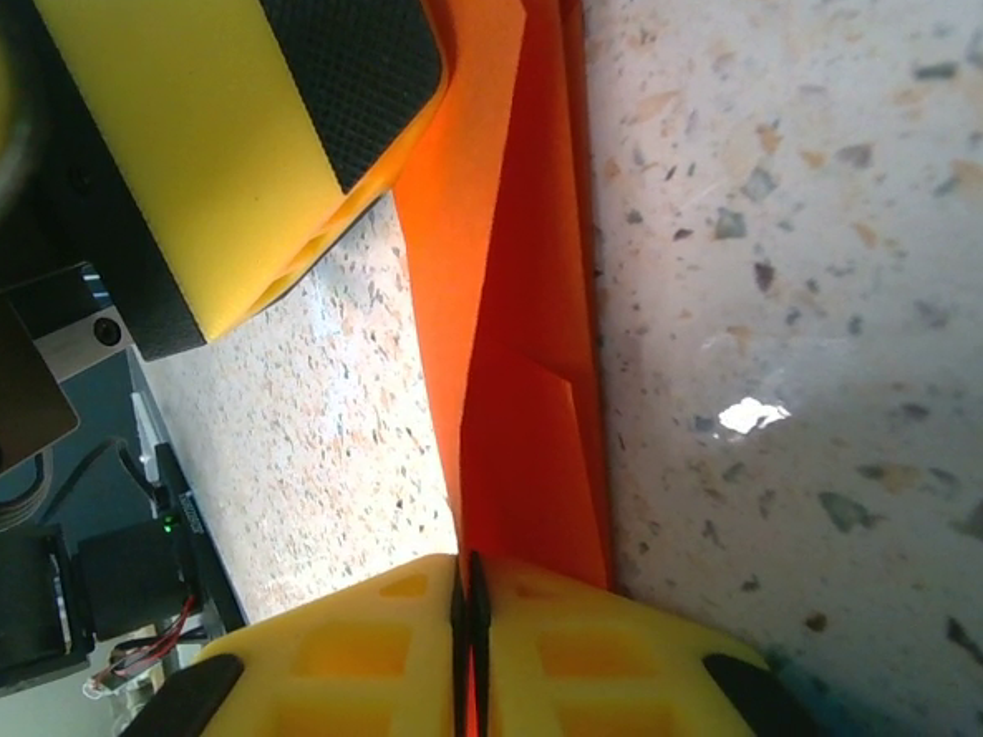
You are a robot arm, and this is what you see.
relative position of the folded layers at (526, 323) wrt fingertips in gripper coords
Tell me briefly.
=> Go 0.7cm to the right, 3.9cm up and 0.6cm forward.
